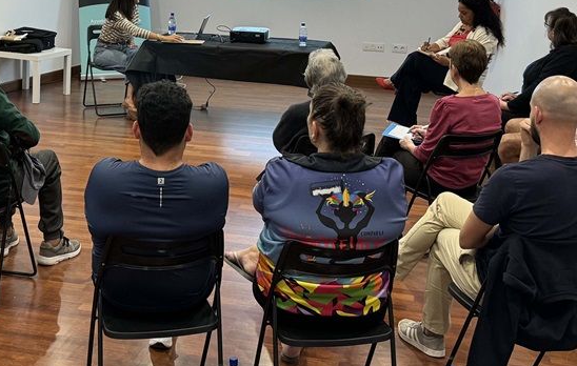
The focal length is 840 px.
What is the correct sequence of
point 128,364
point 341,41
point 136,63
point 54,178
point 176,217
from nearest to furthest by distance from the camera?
point 176,217, point 128,364, point 54,178, point 136,63, point 341,41

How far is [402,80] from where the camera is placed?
7292mm

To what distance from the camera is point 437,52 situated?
737cm

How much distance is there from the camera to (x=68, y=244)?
4.62m

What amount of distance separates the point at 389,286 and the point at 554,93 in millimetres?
851

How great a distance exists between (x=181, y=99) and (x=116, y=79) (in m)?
8.50

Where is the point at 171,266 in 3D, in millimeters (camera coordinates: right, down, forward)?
(-383, 270, 2745)

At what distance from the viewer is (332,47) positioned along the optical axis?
806 centimetres

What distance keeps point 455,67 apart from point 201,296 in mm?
2328

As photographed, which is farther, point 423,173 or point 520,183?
point 423,173

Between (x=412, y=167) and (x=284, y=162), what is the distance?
2.18 metres

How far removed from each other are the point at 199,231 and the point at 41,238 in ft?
7.65

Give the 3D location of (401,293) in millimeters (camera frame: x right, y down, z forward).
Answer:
(573, 562, 4465)

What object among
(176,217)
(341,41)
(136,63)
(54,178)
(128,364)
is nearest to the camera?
(176,217)

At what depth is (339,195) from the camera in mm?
2806

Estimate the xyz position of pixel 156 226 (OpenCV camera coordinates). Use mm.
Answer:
(-439, 143, 2781)

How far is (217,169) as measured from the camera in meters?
2.92

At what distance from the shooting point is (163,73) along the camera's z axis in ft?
26.5

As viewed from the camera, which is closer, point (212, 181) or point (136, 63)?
point (212, 181)

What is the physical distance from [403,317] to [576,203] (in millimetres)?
1522

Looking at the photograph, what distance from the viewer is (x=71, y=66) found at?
1041cm

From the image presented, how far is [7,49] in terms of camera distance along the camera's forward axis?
9.10 meters
